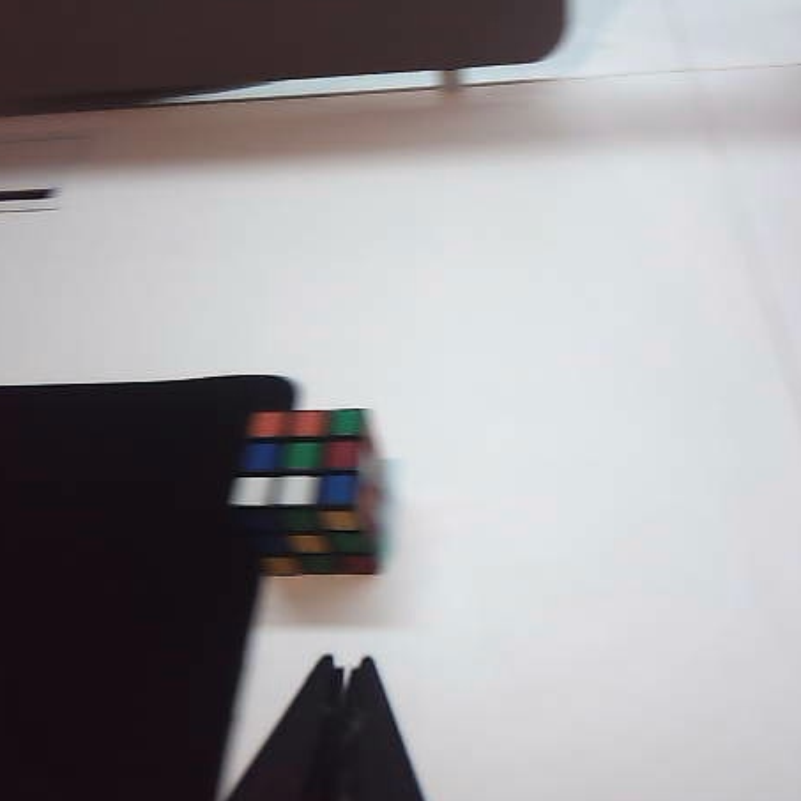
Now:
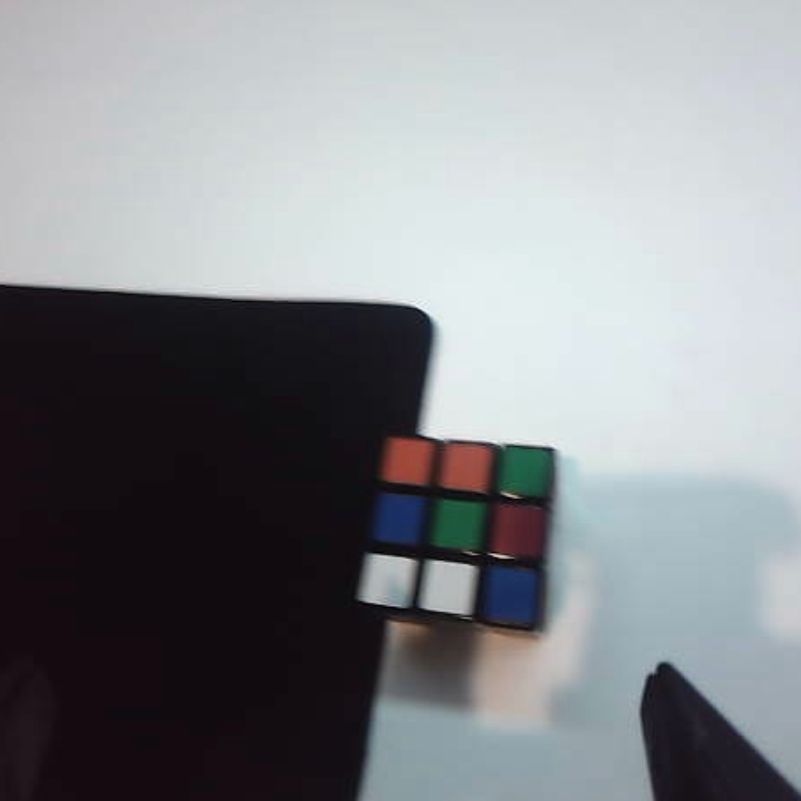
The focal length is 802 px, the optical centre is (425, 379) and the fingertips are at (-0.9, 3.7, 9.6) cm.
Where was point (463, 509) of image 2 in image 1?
[306, 447]
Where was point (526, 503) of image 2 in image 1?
[350, 439]
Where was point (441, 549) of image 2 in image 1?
[290, 469]
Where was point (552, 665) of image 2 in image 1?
[386, 589]
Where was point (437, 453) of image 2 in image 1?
[288, 418]
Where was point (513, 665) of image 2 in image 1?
[360, 594]
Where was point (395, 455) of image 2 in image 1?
[258, 422]
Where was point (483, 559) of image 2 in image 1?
[320, 472]
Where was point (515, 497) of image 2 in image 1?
[343, 436]
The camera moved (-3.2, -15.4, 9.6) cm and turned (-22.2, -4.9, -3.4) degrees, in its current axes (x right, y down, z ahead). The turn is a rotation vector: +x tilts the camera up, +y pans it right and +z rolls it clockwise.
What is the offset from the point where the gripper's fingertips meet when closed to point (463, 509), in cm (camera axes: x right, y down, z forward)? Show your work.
Match in image 1: (306, 447)
Lens distortion: small
With the camera's turn undone = (306, 447) rotated by (22.2, 4.9, 3.4) degrees = (378, 124)
Shift in y = 124 - 509 = -385 px
Pixels from centre = 124 - 379 = -255 px
Depth = (focal length × move down - pixels from centre × move ahead) / shift = (802 × (-15.4) - (-255) × 9.6) / (-385) = (-12350.8 - (-2448)) / (-385) = -9902.8 / (-385) = 25.7 cm
Right of the camera = (x - centre x) × depth / focal length = (463 - 425) × 25.7 / 802 = 1.2 cm
Down from the camera = (y - centre y) × depth / focal length = (509 - 379) × 25.7 / 802 = 4.2 cm
Offset = (right, down, depth) - fingertips = (1.2, 4.2, 25.7) - (-0.9, 3.7, 9.6) = (2.1, 0.5, 16.1) cm
Would the fingertips close on that exact spot? no
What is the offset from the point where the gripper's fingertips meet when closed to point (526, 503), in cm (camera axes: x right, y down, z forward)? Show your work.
Match in image 1: (350, 439)
Lens distortion: small
With the camera's turn undone = (350, 439) rotated by (22.2, 4.9, 3.4) degrees = (424, 117)
Shift in y = 117 - 503 = -386 px
Pixels from centre = 117 - 379 = -262 px
Depth = (focal length × move down - pixels from centre × move ahead) / shift = (802 × (-15.4) - (-262) × 9.6) / (-386) = (-12350.8 - (-2515.2)) / (-386) = -9835.6 / (-386) = 25.5 cm
Right of the camera = (x - centre x) × depth / focal length = (526 - 425) × 25.5 / 802 = 3.2 cm
Down from the camera = (y - centre y) × depth / focal length = (503 - 379) × 25.5 / 802 = 3.9 cm
Offset = (right, down, depth) - fingertips = (3.2, 3.9, 25.5) - (-0.9, 3.7, 9.6) = (4.1, 0.2, 15.9) cm
Would the fingertips close on that exact spot? no
